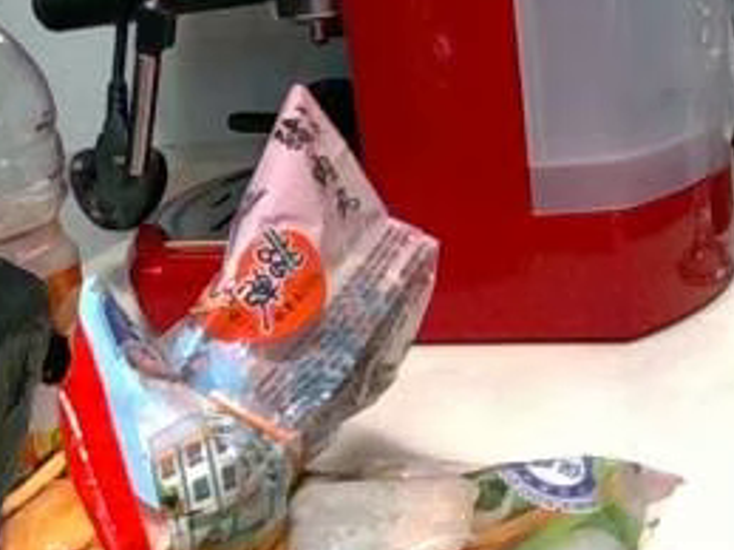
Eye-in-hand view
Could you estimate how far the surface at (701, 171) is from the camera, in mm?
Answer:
Maybe 448 millimeters.
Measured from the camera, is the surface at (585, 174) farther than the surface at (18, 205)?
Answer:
yes
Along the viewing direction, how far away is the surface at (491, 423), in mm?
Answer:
I'd estimate 390 millimeters.
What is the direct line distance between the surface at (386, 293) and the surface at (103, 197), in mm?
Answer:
Roughly 306 millimeters in a straight line.
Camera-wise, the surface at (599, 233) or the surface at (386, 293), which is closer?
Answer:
The surface at (386, 293) is closer.
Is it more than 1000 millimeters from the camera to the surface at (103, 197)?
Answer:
no
